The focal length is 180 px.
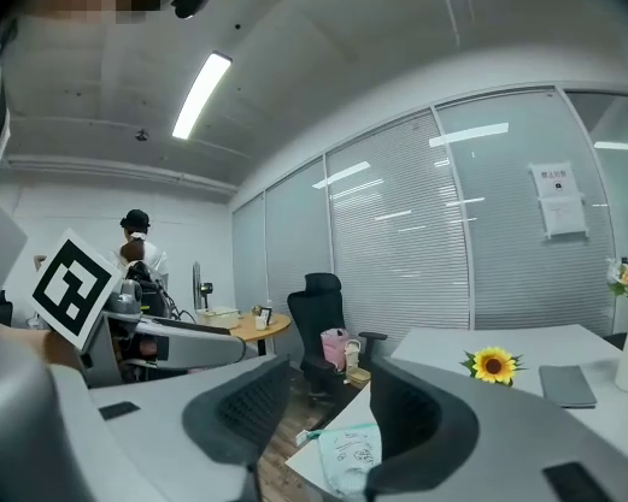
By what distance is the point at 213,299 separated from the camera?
257.4 centimetres

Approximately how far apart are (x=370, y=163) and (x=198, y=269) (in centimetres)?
235.6

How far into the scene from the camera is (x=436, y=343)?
0.676 meters

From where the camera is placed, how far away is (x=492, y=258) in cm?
82.8

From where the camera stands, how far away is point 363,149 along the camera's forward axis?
1.483 m

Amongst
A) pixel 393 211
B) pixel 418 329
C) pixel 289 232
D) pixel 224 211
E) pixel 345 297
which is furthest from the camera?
pixel 224 211

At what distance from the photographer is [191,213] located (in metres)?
2.573

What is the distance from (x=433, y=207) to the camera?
1.101 meters

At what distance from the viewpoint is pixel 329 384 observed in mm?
936

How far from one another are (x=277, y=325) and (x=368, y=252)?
926 millimetres

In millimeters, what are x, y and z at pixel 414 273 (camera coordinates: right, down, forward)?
(703, 155, 1162)

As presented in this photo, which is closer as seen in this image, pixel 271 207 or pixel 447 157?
pixel 447 157

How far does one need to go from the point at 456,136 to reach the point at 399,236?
87.4cm

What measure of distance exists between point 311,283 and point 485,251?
119.1 cm

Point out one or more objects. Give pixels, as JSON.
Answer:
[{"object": "pouch", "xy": [350, 456]}]

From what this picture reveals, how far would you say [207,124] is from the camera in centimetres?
211.5

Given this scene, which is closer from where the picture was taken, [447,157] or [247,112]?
[447,157]

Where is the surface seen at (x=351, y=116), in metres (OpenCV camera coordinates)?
(0.345, -1.345, 1.570)
